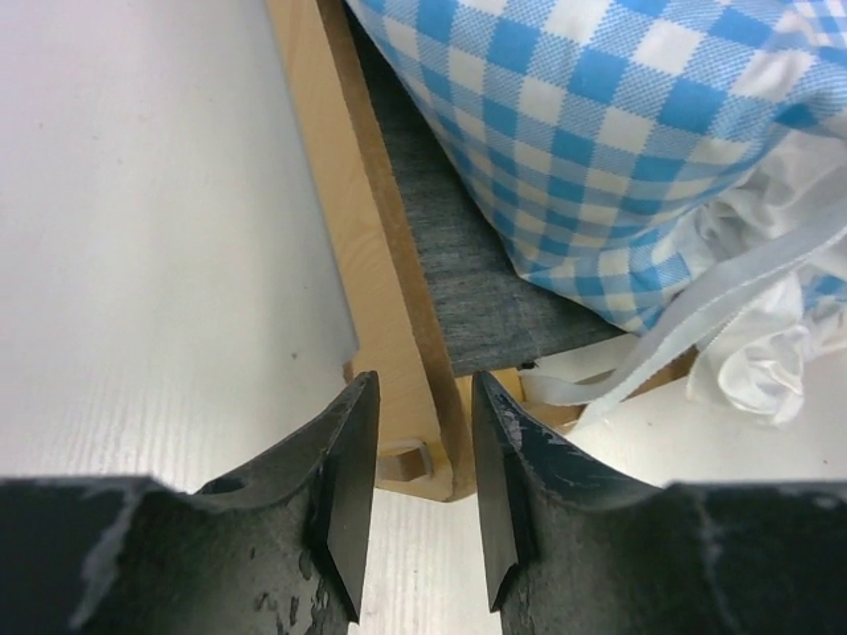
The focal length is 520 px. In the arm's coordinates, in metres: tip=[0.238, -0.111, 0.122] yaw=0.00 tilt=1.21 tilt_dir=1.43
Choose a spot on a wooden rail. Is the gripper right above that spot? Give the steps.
Wooden rail: at (351, 225)
Going straight down, the gripper lands at: (414, 387)
Offset right in the picture: about -0.018 m
Offset up in the picture: about 0.061 m
Picture right, in the arm's axes = (cos(yaw), sin(yaw)) = (cos(0.00), sin(0.00)) = (1.000, 0.000)
Picture up, in the arm's axes = (-sin(yaw), cos(yaw)) = (0.000, 1.000)
Move = offset right * picture right + offset up * picture up = -0.018 * (1.000, 0.000) + 0.061 * (0.000, 1.000) = (-0.018, 0.061) m
Goal = tip + move = (0.238, -0.111) + (-0.018, 0.061) = (0.220, -0.050) m
Distance to move = sqrt((-0.018)^2 + 0.061^2) = 0.064 m
Lined up (within 0.02 m)? 0.064 >= 0.02, so no
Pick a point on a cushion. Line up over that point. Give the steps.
Cushion: at (596, 119)
Going straight down, the gripper lands at: (414, 387)
Offset right in the picture: about 0.029 m
Offset up in the picture: about 0.062 m
Picture right, in the arm's axes = (cos(yaw), sin(yaw)) = (cos(0.00), sin(0.00)) = (1.000, 0.000)
Picture up, in the arm's axes = (-sin(yaw), cos(yaw)) = (0.000, 1.000)
Move = offset right * picture right + offset up * picture up = 0.029 * (1.000, 0.000) + 0.062 * (0.000, 1.000) = (0.029, 0.062) m
Goal = tip + move = (0.238, -0.111) + (0.029, 0.062) = (0.267, -0.049) m
Distance to move = sqrt(0.029^2 + 0.062^2) = 0.068 m
Lined up to begin with (within 0.02 m)? 0.068 >= 0.02, so no
